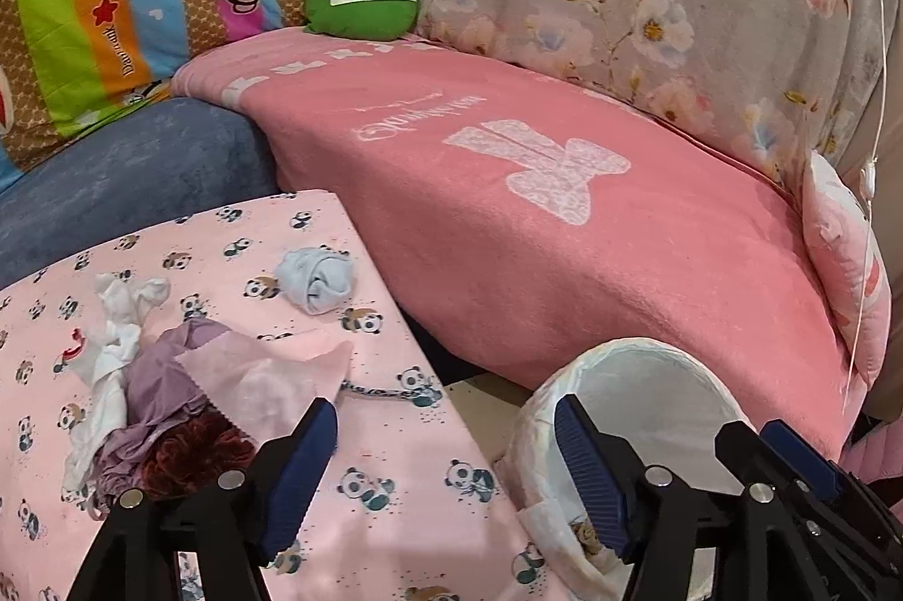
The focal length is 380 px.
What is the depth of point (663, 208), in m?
0.462
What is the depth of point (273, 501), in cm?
7.1
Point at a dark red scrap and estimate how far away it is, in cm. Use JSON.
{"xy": [190, 454], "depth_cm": 18.6}
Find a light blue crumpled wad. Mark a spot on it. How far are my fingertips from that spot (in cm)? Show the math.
Where the fingertips would meet: pixel (446, 401), depth ≈ 13.1 cm
Light blue crumpled wad: pixel (317, 277), depth ≈ 29.0 cm
Forward = object depth - fingertip depth = 29.0 - 13.1 = 15.9 cm
Right of the fingertips ≈ -10.1 cm
Down from the fingertips ≈ -5.4 cm
Distance = √(forward² + right² + down²) = √(15.9² + (-10.1)² + (-5.4)²) = 19.6 cm
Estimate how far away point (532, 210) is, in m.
0.394
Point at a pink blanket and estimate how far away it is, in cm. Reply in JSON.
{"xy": [563, 243], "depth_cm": 37.5}
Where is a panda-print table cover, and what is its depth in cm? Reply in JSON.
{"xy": [376, 566], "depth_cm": 19.0}
